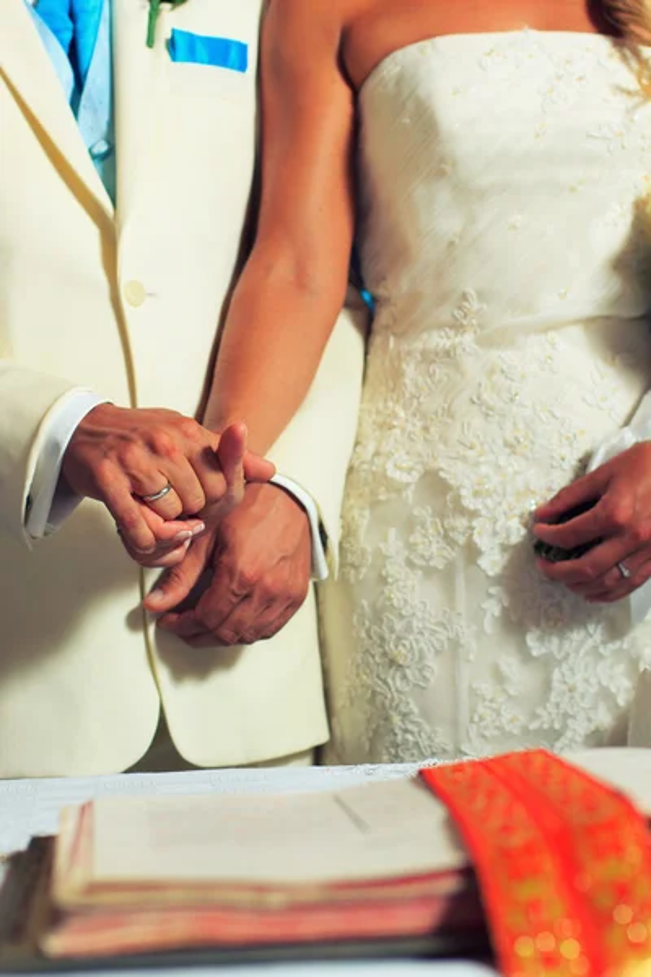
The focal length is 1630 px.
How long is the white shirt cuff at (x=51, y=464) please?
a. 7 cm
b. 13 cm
b

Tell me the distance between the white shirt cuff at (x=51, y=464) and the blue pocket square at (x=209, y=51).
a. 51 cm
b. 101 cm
a

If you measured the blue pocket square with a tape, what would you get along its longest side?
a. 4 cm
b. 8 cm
b

